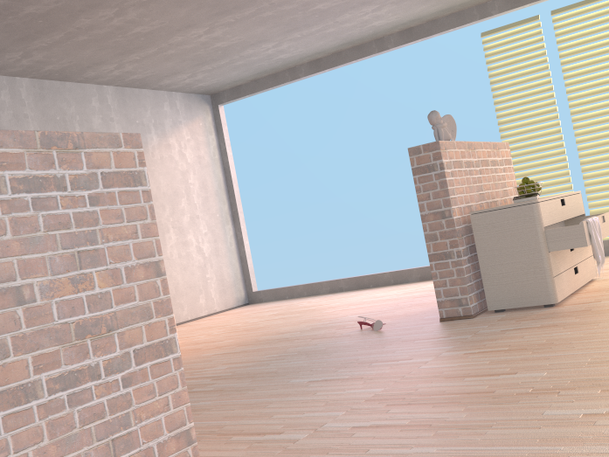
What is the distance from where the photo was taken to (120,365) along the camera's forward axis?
216 centimetres

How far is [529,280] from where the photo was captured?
177 inches

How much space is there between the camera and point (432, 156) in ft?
15.2

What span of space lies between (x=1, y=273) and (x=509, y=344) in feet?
7.87

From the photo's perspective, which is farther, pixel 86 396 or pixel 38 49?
pixel 38 49

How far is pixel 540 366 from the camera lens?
118 inches

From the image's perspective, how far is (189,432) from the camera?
2360 millimetres

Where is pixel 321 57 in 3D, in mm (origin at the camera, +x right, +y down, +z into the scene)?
(180, -1796, 8162)

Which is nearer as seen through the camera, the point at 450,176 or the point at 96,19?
the point at 450,176

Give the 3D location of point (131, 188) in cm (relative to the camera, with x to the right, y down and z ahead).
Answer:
(-52, -12, 232)

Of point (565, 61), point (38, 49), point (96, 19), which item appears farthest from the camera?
point (565, 61)

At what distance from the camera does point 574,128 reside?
7012 millimetres

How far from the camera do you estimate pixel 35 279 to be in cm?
196

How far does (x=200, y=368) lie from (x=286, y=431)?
194 cm

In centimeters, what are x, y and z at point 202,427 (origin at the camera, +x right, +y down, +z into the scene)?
(-39, 76, 294)

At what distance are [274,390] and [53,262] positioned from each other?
1.64 meters

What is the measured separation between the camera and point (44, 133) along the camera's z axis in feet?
6.77

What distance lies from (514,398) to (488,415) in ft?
0.62

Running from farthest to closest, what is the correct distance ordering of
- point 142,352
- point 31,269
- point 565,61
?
point 565,61
point 142,352
point 31,269

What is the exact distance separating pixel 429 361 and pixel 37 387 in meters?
2.00

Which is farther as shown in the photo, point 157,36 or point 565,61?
point 565,61

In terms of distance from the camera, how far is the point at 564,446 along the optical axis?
2.01m

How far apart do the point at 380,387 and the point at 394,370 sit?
33 centimetres
